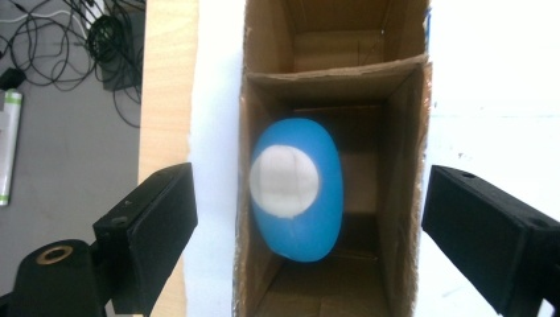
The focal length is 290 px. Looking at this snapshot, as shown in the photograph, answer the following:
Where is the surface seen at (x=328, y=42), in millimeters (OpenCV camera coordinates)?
(49, -118, 290)

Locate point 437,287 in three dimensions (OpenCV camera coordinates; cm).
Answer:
(14.7, 12.0, 26.5)

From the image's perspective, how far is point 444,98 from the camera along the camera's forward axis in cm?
27.0

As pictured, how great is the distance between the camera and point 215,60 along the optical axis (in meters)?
0.36

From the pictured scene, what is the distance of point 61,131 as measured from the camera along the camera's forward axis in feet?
4.12

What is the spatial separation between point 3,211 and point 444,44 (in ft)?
5.91

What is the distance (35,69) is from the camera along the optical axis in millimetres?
1300

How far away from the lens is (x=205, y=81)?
0.36 m

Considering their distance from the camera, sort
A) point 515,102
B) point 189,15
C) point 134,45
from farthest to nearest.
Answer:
point 134,45 > point 189,15 > point 515,102

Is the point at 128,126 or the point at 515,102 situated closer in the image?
the point at 515,102

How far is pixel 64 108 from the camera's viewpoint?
49.55 inches

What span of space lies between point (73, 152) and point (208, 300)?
1237 mm

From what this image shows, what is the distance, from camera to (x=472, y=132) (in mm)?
264

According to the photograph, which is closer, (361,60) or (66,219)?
(361,60)

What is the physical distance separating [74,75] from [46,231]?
2.288 feet

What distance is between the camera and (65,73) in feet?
4.14

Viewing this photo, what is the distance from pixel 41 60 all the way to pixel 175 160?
54.75 inches
